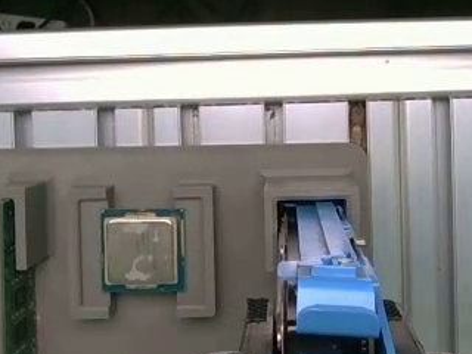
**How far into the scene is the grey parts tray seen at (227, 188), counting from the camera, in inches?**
Roughly 10.6 inches.

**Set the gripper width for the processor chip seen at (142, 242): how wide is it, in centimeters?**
Roughly 3.5 centimeters.

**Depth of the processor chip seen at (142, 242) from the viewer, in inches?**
Roughly 10.1 inches.

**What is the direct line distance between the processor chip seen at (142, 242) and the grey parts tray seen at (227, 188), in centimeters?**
Roughly 4.5 centimeters.

